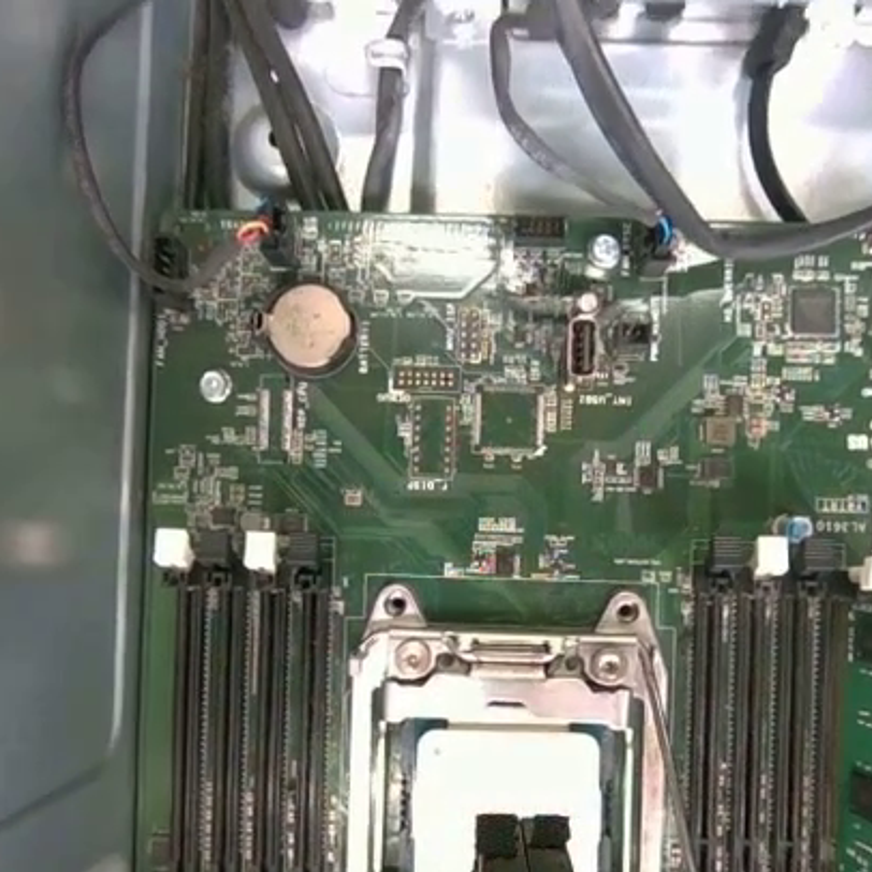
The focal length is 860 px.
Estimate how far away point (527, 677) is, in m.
0.200
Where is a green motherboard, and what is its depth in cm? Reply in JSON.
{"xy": [501, 505], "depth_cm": 20.7}
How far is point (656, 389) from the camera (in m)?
0.207
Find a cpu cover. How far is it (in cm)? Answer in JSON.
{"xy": [490, 660], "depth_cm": 20.1}
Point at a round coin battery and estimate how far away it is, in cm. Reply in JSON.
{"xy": [310, 327], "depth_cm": 20.3}
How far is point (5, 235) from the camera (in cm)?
15.1
